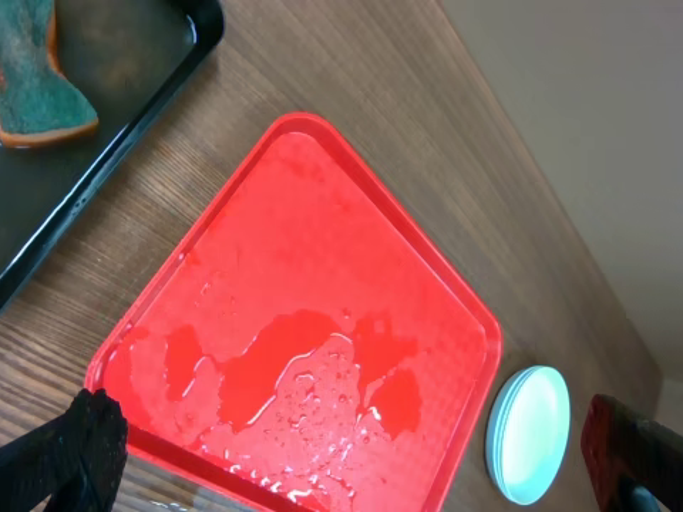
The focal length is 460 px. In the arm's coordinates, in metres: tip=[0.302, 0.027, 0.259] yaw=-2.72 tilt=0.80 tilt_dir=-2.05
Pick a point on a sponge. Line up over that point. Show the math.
Sponge: at (44, 113)
Where the gripper would land: (98, 306)
Gap right in the picture ≈ -0.034 m
Gap up in the picture ≈ 0.116 m
Picture right, in the arm's axes = (cos(yaw), sin(yaw)) = (cos(-2.72), sin(-2.72)) = (-0.912, -0.409)
Picture up, in the arm's axes = (-sin(yaw), cos(yaw)) = (0.409, -0.912)
Move = gap right × picture right + gap up × picture up = -0.034 × (-0.912, -0.409) + 0.116 × (0.409, -0.912) = (0.078, -0.092) m
Target = tip + move = (0.302, 0.027) + (0.078, -0.092) = (0.380, -0.065) m
Length of the move = √(0.078² + (-0.092)²) = 0.121 m
Already lined up (within 0.02 m)? 0.121 ≥ 0.02, so no
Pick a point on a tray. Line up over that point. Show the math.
Tray: at (298, 356)
Where the gripper would land: (98, 306)
Gap right in the picture ≈ 0.158 m
Gap up in the picture ≈ -0.052 m
Picture right, in the arm's axes = (cos(yaw), sin(yaw)) = (cos(-2.72), sin(-2.72)) = (-0.912, -0.409)
Picture up, in the arm's axes = (-sin(yaw), cos(yaw)) = (0.409, -0.912)
Move = gap right × picture right + gap up × picture up = 0.158 × (-0.912, -0.409) + (-0.052) × (0.409, -0.912) = (-0.165, -0.017) m
Target = tip + move = (0.302, 0.027) + (-0.165, -0.017) = (0.137, 0.010) m
Length of the move = √((-0.165)² + (-0.017)²) = 0.166 m
Already lined up (within 0.02 m)? 0.166 ≥ 0.02, so no
